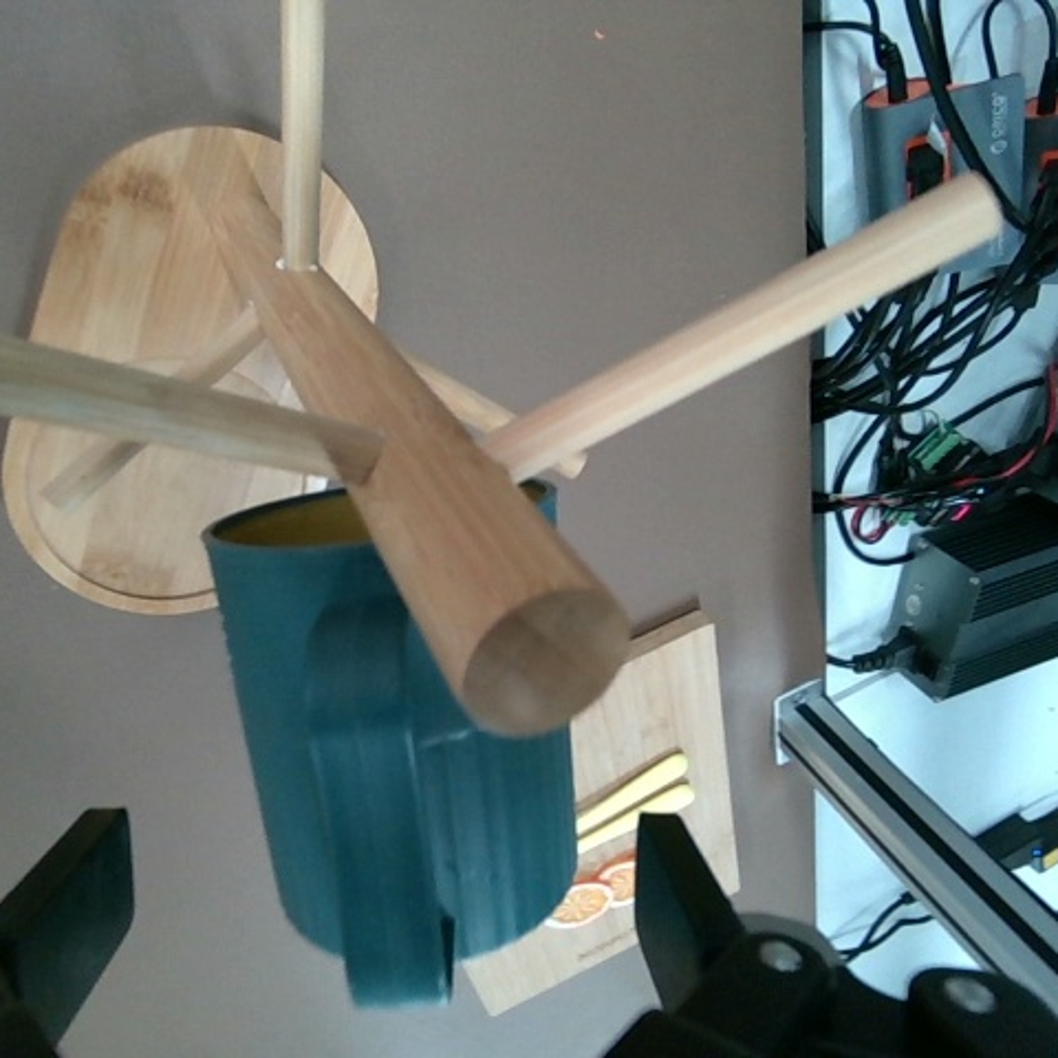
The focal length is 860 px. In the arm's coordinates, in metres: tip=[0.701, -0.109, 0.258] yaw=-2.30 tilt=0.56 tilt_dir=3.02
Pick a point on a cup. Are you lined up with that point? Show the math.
Cup: at (384, 772)
Going straight down, the gripper lands at: (383, 861)
Offset right in the image ≈ 0.000 m
Offset up in the image ≈ 0.028 m
Image right, in the arm's axes = (cos(yaw), sin(yaw)) = (cos(-2.30), sin(-2.30)) = (-0.666, -0.746)
Image up, in the arm's axes = (-sin(yaw), cos(yaw)) = (0.746, -0.666)
Move = offset right × image right + offset up × image up = 0.000 × (-0.666, -0.746) + 0.028 × (0.746, -0.666) = (0.021, -0.019) m
Target = tip + move = (0.701, -0.109) + (0.021, -0.019) = (0.722, -0.128) m
Length of the move = √(0.021² + (-0.019)²) = 0.028 m
Lined up (within 0.02 m)? 0.028 ≥ 0.02, so no
